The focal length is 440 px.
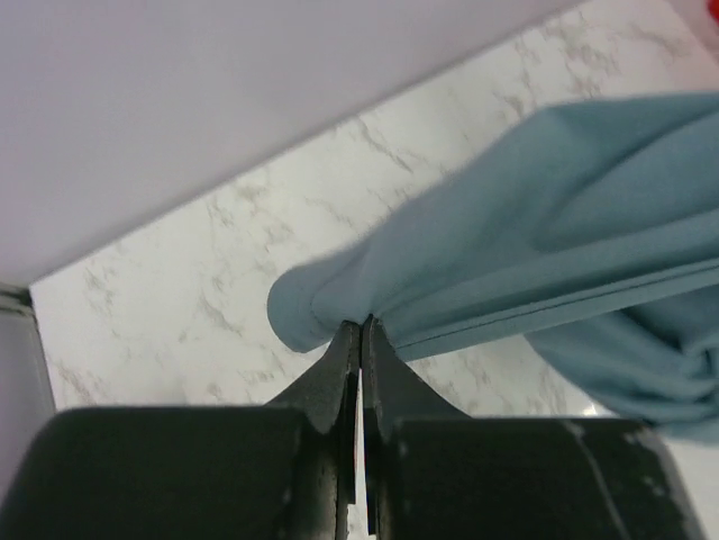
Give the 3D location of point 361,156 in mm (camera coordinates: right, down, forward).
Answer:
(-6, -139, 534)

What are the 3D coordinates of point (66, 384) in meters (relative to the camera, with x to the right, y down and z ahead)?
(-0.364, 0.137, 0.531)

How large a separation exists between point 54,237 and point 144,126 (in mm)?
209

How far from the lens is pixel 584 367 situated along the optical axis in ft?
1.08

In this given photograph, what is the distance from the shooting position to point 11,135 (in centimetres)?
38.3

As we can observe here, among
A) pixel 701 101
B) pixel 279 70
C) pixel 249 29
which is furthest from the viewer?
pixel 279 70

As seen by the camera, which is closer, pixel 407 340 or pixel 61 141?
pixel 407 340

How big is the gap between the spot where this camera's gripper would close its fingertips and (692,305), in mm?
229

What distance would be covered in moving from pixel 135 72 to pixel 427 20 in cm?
29.3

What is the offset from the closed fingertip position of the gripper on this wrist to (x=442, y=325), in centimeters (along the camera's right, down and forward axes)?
(2.9, 0.1, 0.9)

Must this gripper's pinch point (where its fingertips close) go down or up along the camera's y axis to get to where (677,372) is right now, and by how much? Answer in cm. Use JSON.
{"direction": "down", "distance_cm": 4.8}

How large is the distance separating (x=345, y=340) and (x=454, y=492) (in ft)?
0.30

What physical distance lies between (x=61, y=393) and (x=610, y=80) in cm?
75.0

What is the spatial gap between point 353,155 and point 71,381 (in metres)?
0.44

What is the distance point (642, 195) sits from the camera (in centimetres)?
17.8

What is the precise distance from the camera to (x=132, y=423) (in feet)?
0.11

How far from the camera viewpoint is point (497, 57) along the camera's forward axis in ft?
1.75

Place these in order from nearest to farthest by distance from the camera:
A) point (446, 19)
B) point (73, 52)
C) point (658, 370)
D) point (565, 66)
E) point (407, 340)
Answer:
1. point (407, 340)
2. point (658, 370)
3. point (73, 52)
4. point (446, 19)
5. point (565, 66)

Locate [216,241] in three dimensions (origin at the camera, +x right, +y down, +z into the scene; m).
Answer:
(-0.184, -0.038, 0.541)

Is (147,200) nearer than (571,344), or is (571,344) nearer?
(571,344)

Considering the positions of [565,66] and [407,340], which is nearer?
[407,340]

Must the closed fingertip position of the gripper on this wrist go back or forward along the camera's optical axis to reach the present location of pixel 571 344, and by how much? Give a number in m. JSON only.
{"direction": "forward", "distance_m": 0.172}

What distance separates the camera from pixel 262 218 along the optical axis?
538mm

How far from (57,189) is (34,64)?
0.16m

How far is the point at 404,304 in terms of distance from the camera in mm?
161

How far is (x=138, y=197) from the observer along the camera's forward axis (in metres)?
0.52

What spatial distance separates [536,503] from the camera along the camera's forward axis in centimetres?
3.0
